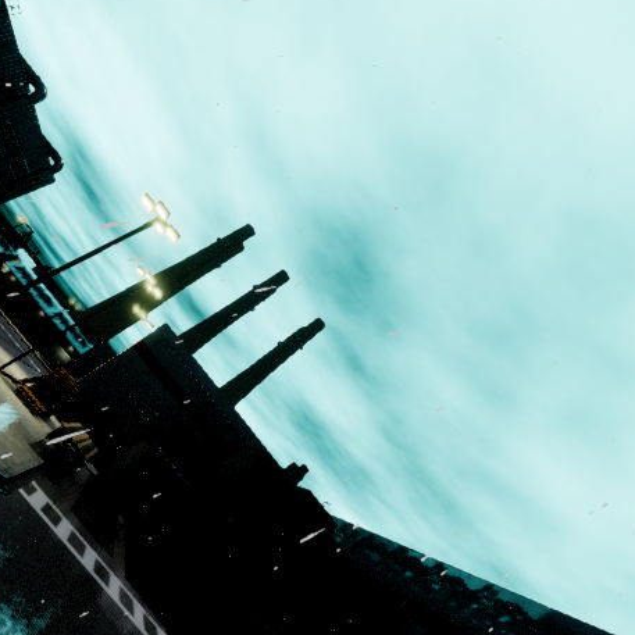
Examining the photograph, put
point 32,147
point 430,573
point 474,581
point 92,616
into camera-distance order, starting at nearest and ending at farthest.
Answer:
point 92,616 → point 474,581 → point 430,573 → point 32,147

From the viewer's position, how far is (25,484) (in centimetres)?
1695

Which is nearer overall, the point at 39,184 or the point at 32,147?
the point at 32,147

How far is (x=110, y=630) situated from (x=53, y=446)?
15.5m

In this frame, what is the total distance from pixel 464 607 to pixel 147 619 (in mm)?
14318

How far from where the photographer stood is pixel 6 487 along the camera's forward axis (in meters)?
14.8

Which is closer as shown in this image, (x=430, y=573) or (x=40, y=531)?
(x=40, y=531)

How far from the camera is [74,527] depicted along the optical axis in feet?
62.2

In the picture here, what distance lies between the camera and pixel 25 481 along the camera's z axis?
17.2 m

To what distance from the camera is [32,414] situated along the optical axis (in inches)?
1118

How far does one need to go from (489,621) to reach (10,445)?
21351 mm

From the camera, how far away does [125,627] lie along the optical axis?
15.2 meters

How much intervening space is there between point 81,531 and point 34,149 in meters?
49.4

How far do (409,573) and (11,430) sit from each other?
863 inches

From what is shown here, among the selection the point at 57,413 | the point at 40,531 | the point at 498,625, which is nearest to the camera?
the point at 40,531

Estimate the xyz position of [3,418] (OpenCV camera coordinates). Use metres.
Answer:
(-13.01, 4.20, 20.52)

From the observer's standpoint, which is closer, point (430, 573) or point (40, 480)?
point (40, 480)

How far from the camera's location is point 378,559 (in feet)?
97.4

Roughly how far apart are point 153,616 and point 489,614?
1472cm

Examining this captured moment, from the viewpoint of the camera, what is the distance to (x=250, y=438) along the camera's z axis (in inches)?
1675

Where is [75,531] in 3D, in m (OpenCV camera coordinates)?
(-9.08, 8.18, 18.58)

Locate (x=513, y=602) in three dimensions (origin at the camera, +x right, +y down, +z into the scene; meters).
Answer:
(9.02, 12.79, 19.70)

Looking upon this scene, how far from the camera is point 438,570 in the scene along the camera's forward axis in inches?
971
